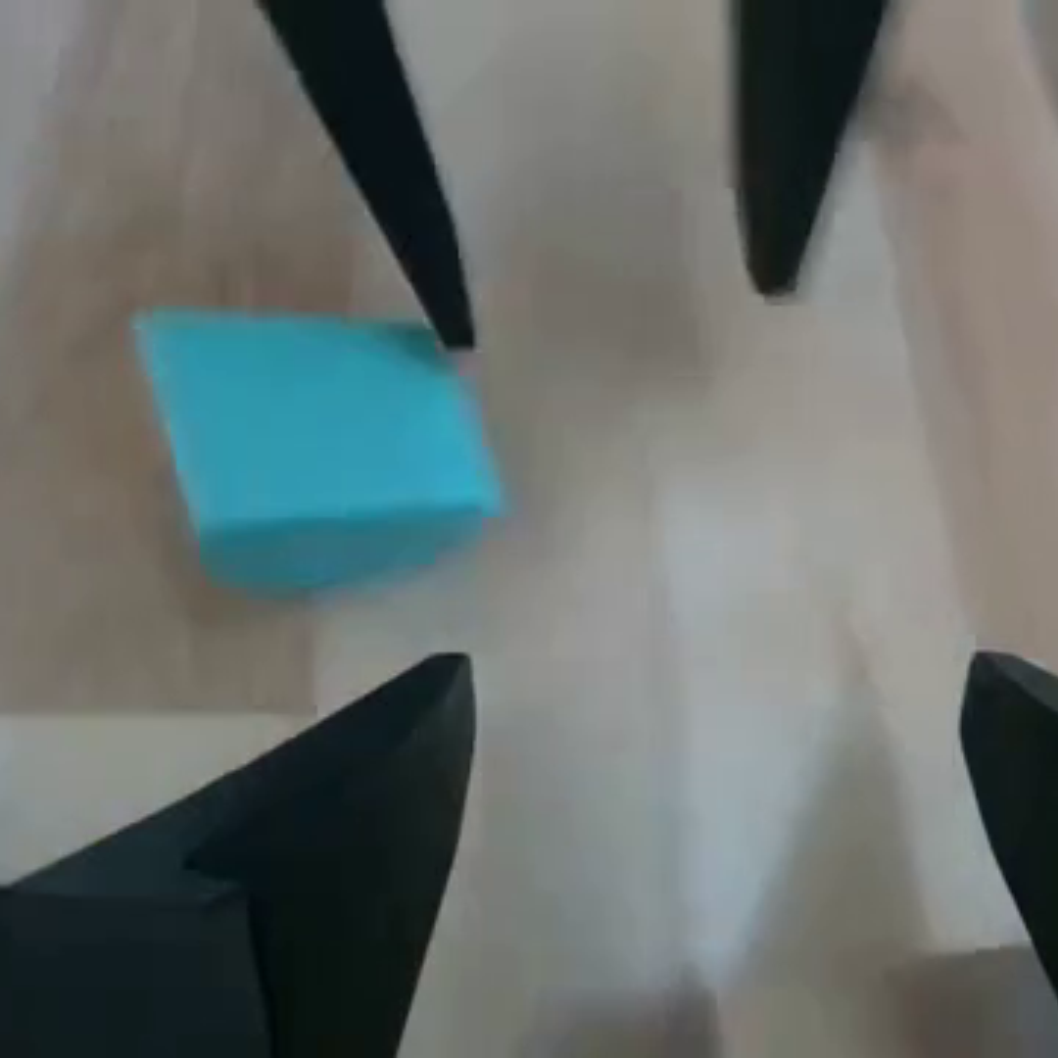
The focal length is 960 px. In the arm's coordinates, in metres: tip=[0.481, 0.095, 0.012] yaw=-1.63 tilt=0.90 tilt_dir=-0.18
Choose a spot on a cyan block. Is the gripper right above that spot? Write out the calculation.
Cyan block: at (310, 445)
Spot straight below the gripper: (714, 713)
Gap right in the image ≈ -0.049 m
Gap up in the image ≈ 0.022 m
Image right, in the arm's axes = (cos(yaw), sin(yaw)) = (cos(-1.63), sin(-1.63)) = (-0.059, -0.998)
Image up, in the arm's axes = (-sin(yaw), cos(yaw)) = (0.998, -0.059)
Move = gap right × image right + gap up × image up = -0.049 × (-0.059, -0.998) + 0.022 × (0.998, -0.059) = (0.025, 0.048) m
New position = tip + move = (0.481, 0.095) + (0.025, 0.048) = (0.506, 0.143) m
Length of the move = √(0.025² + 0.048²) = 0.054 m
Lined up (within 0.02 m)? 0.054 ≥ 0.02, so no
